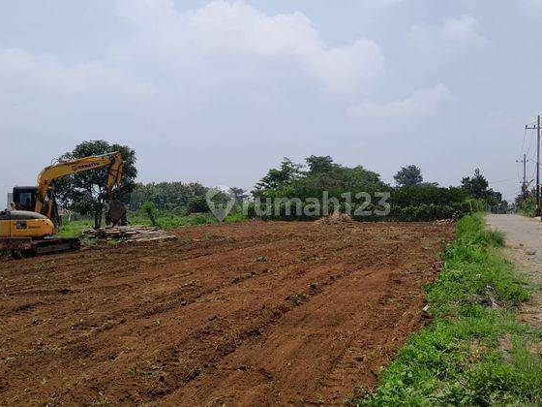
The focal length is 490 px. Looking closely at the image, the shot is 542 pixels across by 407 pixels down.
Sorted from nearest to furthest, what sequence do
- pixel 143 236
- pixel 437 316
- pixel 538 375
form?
pixel 538 375
pixel 437 316
pixel 143 236

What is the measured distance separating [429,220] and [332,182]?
19.1 metres

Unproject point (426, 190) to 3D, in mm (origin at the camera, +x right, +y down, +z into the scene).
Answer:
(12257, -1028, 37746)

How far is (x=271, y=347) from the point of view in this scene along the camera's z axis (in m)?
5.43

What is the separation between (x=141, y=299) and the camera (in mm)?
7913

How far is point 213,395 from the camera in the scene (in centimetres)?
419

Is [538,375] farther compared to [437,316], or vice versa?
[437,316]

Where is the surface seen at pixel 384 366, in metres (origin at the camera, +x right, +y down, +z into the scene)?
(1.11, 1.59, 4.69)

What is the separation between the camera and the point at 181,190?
6729 centimetres

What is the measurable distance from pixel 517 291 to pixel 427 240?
1054 centimetres

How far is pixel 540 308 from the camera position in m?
7.04

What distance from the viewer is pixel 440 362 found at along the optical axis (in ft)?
15.0

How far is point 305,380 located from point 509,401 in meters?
1.74

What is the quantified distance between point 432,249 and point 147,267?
849 cm

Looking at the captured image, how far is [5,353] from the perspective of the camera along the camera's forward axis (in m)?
5.45

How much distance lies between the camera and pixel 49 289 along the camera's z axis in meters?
9.05

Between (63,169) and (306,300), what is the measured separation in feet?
39.8

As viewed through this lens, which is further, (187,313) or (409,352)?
(187,313)

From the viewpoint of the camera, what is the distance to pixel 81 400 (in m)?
4.17

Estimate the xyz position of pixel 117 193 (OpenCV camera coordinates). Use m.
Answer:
(-8.39, -0.56, 27.20)

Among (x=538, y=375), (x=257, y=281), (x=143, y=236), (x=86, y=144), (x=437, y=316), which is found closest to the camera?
(x=538, y=375)

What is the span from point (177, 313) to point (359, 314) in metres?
2.56

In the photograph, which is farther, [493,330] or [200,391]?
[493,330]
